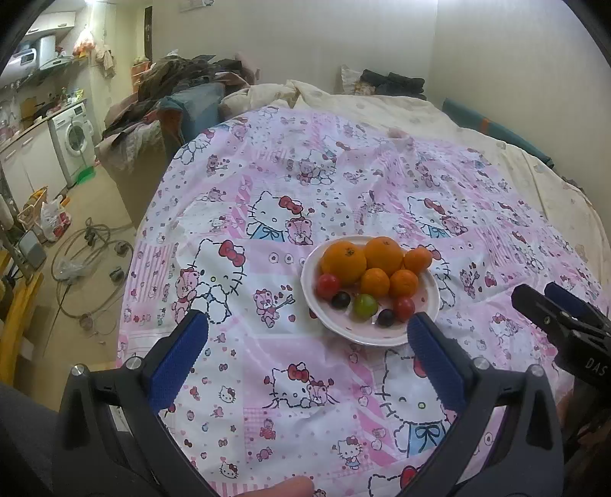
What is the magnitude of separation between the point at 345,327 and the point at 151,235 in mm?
338

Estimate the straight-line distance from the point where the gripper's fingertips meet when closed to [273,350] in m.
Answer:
0.141

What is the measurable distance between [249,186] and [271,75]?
128.8 cm

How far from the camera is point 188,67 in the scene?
1.984 feet

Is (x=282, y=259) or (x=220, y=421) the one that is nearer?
(x=220, y=421)

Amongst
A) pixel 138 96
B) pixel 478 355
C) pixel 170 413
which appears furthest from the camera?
pixel 138 96

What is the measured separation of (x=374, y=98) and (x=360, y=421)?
1.496 m

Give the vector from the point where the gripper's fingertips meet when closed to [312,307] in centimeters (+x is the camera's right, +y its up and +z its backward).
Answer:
(0.7, -3.7, -13.6)

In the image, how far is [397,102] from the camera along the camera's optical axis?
3.702ft

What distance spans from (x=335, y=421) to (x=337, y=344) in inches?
3.72

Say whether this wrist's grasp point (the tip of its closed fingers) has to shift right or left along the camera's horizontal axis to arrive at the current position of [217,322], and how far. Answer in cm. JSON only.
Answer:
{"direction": "left", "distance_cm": 10.1}

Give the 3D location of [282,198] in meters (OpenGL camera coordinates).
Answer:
(-0.047, 0.090, -0.441)

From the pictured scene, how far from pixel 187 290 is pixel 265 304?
0.102 m

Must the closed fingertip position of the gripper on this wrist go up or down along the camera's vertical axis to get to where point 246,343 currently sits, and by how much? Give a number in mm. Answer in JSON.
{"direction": "down", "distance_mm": 72}

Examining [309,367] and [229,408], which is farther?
[309,367]

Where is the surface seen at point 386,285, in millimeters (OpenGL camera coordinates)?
(106, -53, -297)

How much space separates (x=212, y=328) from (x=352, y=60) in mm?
1774

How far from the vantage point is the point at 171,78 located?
586mm

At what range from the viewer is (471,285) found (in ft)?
1.078

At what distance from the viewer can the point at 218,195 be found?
40.2cm

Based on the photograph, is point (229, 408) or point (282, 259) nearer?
point (229, 408)

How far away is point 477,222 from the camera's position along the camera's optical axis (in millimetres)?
406

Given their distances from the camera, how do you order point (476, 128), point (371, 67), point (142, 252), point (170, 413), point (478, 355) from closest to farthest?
point (170, 413) < point (478, 355) < point (142, 252) < point (476, 128) < point (371, 67)

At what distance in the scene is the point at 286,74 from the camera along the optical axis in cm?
126.2

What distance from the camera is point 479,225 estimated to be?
1.316 feet

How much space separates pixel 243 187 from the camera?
43.5cm

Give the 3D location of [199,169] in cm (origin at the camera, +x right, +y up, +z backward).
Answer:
(-22.3, 15.8, -43.4)
